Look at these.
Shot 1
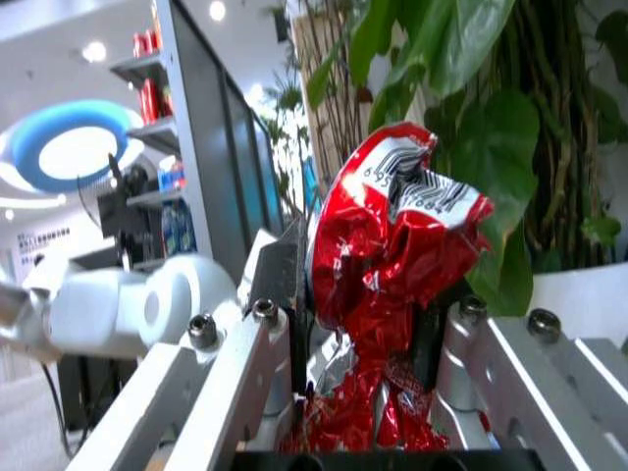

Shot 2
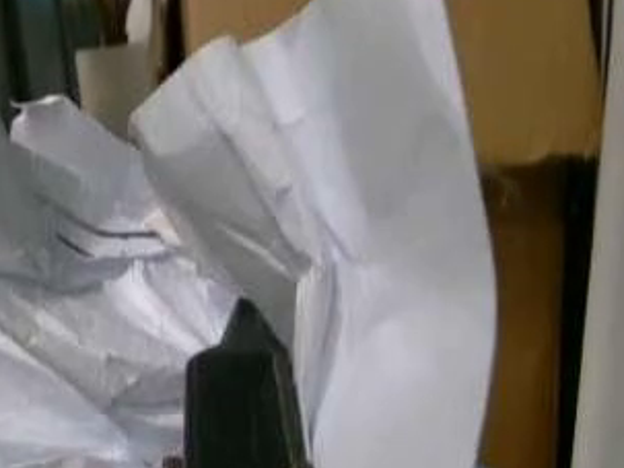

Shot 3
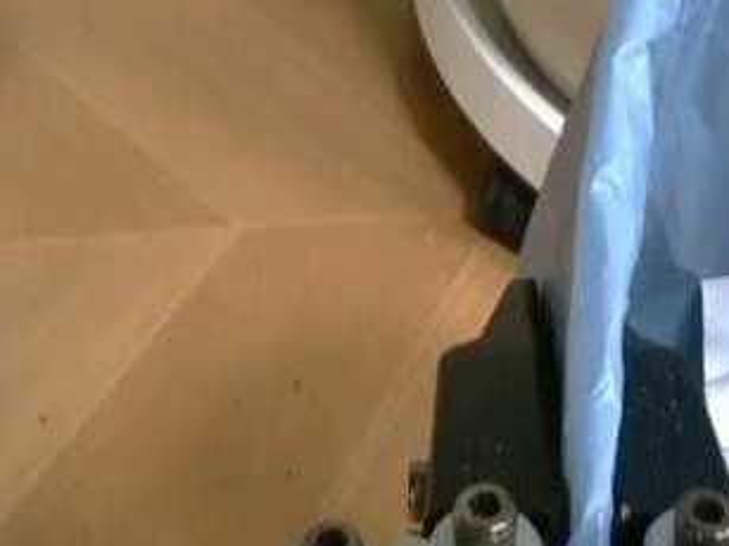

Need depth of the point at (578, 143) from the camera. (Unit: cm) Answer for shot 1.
48.8
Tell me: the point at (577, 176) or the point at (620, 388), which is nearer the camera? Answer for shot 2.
point at (620, 388)
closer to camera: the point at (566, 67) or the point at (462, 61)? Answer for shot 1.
point at (462, 61)
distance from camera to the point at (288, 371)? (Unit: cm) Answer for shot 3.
51.9
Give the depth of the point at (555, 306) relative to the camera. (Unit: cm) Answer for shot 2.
65.3
